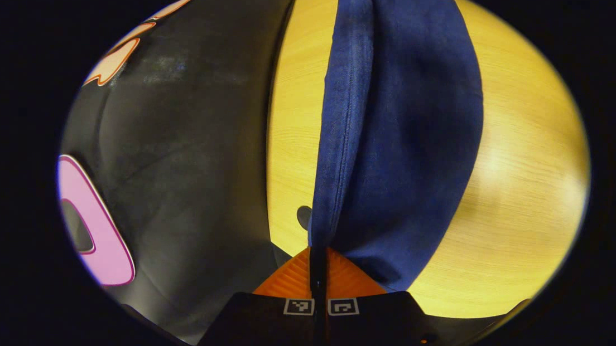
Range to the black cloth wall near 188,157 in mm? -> 263 mm
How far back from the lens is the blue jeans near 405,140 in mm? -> 155 mm
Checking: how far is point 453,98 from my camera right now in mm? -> 113 mm
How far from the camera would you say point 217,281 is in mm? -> 334 mm
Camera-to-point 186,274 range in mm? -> 265 mm
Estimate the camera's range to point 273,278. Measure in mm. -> 89 mm
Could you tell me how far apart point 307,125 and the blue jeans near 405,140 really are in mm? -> 177 mm
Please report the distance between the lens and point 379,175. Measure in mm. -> 179 mm
